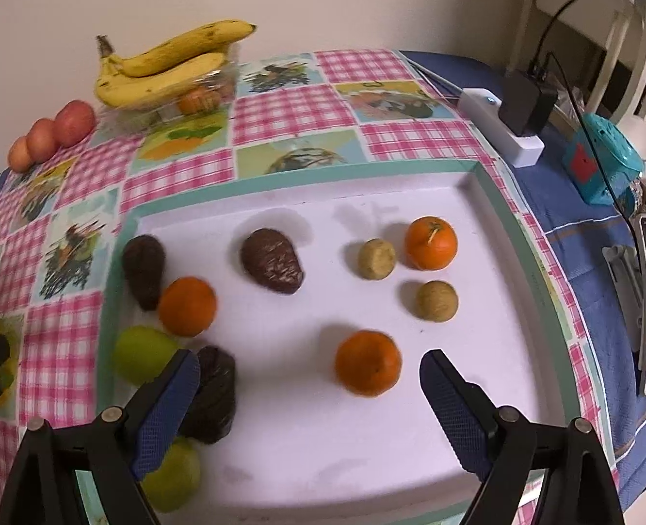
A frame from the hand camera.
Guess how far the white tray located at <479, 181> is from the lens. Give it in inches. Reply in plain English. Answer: Along the camera's viewing axis, the white tray located at <479, 181> is 8.7 in out.
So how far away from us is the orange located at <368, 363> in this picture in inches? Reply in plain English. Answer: The range from the camera to the orange located at <368, 363> is 5.7 in.
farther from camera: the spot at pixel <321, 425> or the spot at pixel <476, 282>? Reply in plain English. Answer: Comparing the spot at pixel <476, 282> and the spot at pixel <321, 425>, the more distant object is the spot at pixel <476, 282>.
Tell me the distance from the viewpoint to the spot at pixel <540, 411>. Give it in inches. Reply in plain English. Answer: The spot at pixel <540, 411> appears at a camera distance of 5.7 in.
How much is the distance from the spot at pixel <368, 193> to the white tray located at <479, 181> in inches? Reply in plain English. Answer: The distance from the spot at pixel <368, 193> to the white tray located at <479, 181> is 3.8 in.
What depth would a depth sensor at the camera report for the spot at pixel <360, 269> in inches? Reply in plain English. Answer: In this image, the depth of the spot at pixel <360, 269> is roughly 8.0 in.
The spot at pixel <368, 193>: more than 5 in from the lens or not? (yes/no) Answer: Yes.
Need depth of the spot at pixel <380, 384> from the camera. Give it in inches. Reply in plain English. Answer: Looking through the camera, the spot at pixel <380, 384> is about 5.6 in away.
